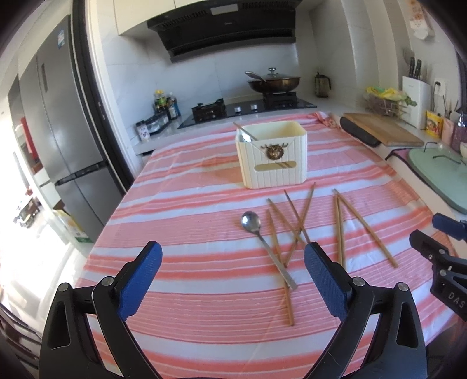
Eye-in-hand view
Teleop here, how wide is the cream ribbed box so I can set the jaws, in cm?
15.5 centimeters
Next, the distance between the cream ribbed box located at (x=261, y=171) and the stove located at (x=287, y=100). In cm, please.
74.1 centimeters
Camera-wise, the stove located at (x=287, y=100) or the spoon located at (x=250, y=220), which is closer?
the spoon
